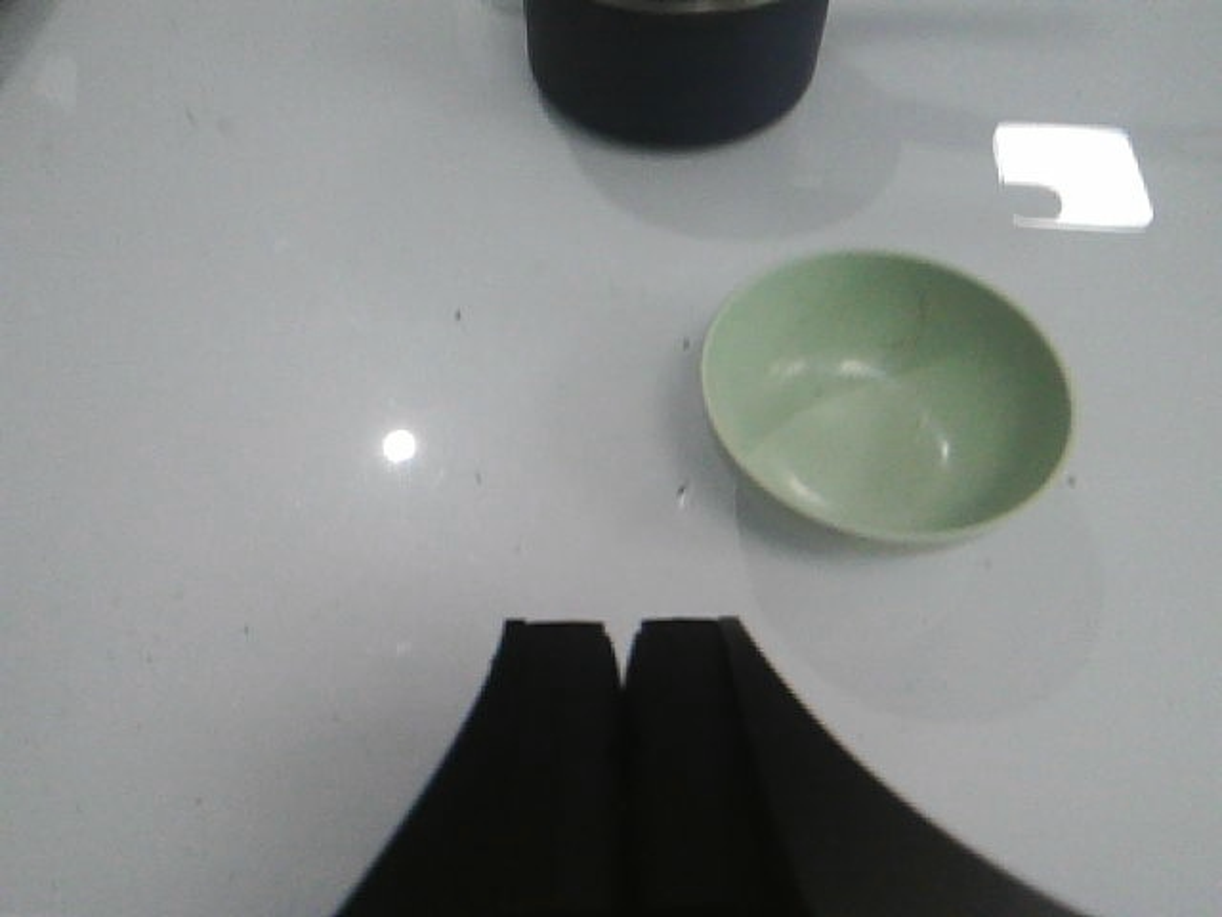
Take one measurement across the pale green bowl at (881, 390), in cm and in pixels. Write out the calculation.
Physical span ≈ 13.4 cm
Edge pixels: (703, 351), (1068, 442)
Apparent span = √((1068 - 703)² + (442 - 351)²) = 376 px
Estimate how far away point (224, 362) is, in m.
0.421
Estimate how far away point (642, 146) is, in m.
0.504
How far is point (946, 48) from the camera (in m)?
0.552
